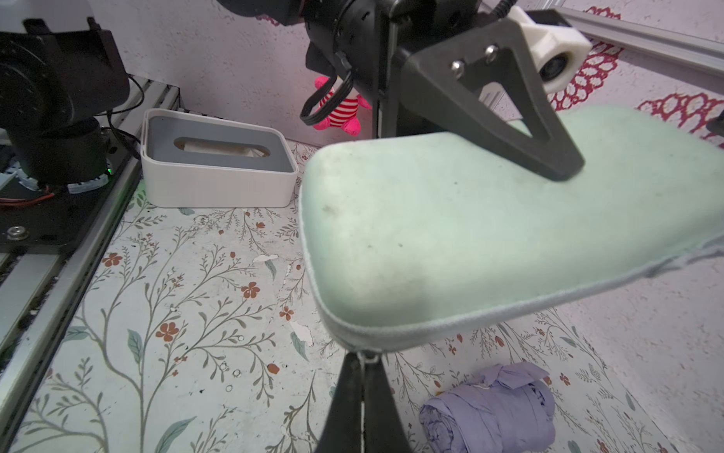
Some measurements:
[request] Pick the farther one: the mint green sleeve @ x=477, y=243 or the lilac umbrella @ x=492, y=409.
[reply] That would be the lilac umbrella.
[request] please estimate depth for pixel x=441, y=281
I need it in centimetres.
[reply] I'd estimate 8 centimetres.
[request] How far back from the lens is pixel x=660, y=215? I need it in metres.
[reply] About 0.10 metres.
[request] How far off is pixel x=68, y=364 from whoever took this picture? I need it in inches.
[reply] About 8 inches from the camera.
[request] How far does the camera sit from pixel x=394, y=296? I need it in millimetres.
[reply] Around 81 millimetres.
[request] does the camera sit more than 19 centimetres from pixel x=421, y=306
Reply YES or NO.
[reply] NO
